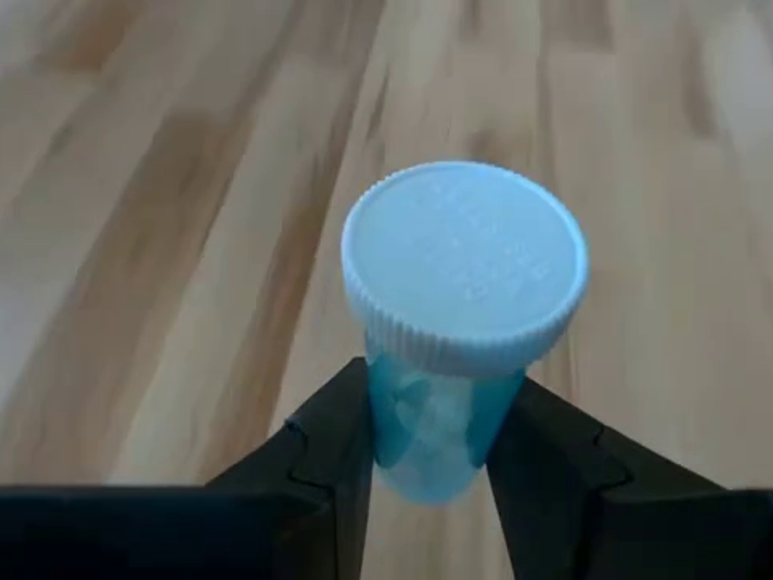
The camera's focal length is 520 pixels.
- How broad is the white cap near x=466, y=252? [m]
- About 0.028 meters
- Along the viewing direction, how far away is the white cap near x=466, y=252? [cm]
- About 6.1 centimeters
